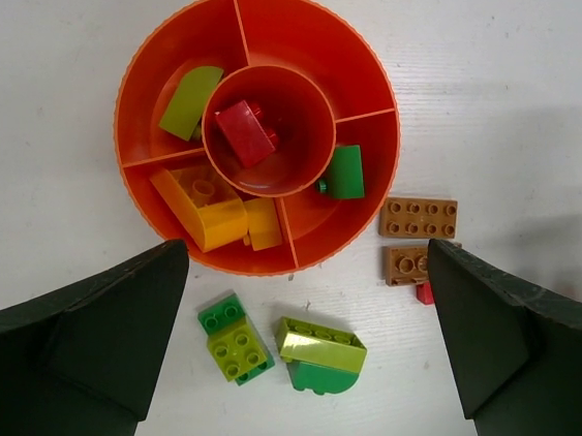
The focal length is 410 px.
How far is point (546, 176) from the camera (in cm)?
35.9
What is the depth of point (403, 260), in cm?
32.8
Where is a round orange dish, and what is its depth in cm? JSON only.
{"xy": [266, 35], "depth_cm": 25.2}
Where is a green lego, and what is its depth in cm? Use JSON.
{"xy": [323, 379], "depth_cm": 29.5}
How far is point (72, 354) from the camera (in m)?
0.082
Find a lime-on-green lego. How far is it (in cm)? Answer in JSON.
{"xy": [183, 115], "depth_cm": 23.4}
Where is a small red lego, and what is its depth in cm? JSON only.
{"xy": [251, 141], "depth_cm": 21.2}
